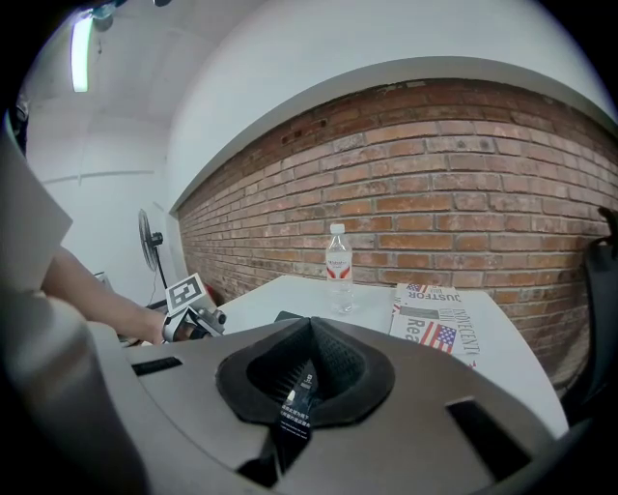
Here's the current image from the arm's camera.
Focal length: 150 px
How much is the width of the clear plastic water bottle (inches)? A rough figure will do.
2
